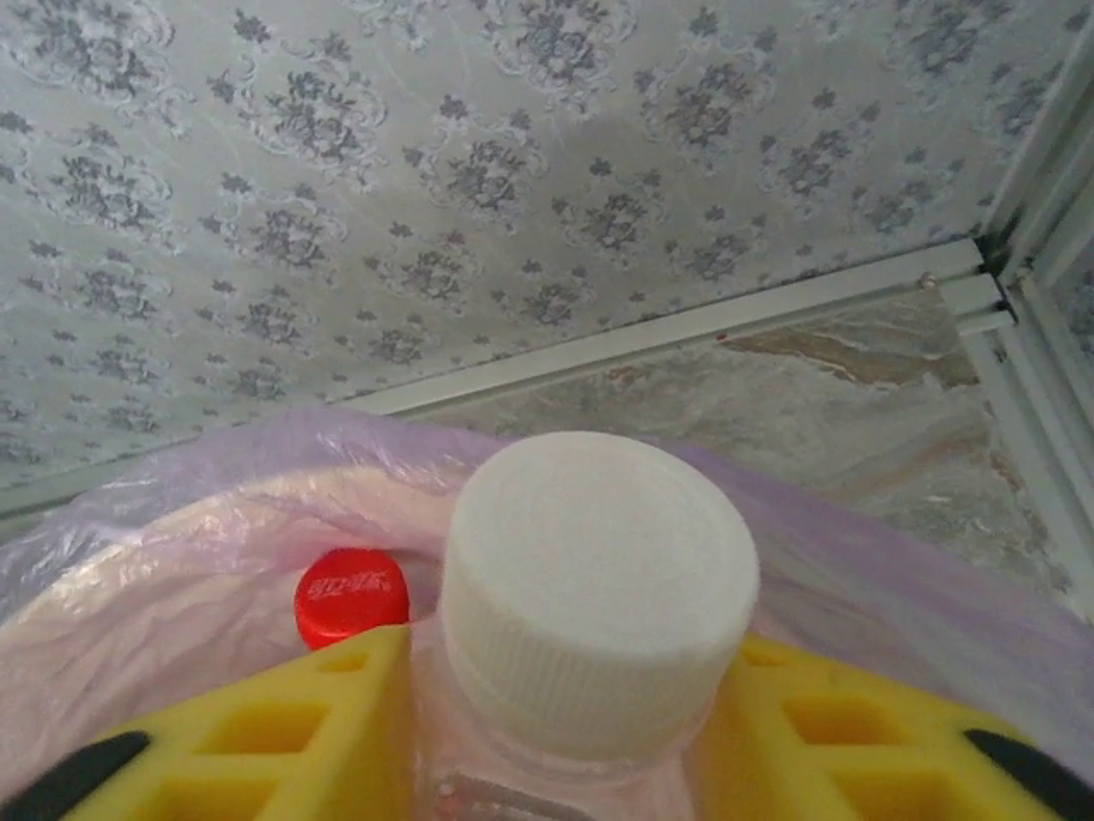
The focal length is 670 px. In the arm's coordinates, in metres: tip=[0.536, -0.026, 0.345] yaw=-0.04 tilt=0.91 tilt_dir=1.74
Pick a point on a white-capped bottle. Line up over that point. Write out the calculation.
White-capped bottle: pixel (599, 565)
Spot straight below the gripper: (556, 664)
Gap right in the picture: about 0.013 m
Gap up in the picture: about 0.007 m
Picture right, in the arm's axes = (cos(yaw), sin(yaw)) = (cos(-0.04), sin(-0.04)) = (0.999, -0.040)
Picture up, in the arm's axes = (-sin(yaw), cos(yaw)) = (0.040, 0.999)
Move = gap right * picture right + gap up * picture up = 0.013 * (0.999, -0.040) + 0.007 * (0.040, 0.999) = (0.013, 0.006) m
Goal = tip + move = (0.536, -0.026) + (0.013, 0.006) = (0.549, -0.020) m
Length of the move = sqrt(0.013^2 + 0.006^2) = 0.014 m
Lined up to begin with (within 0.02 m)? 0.014 < 0.02, so yes
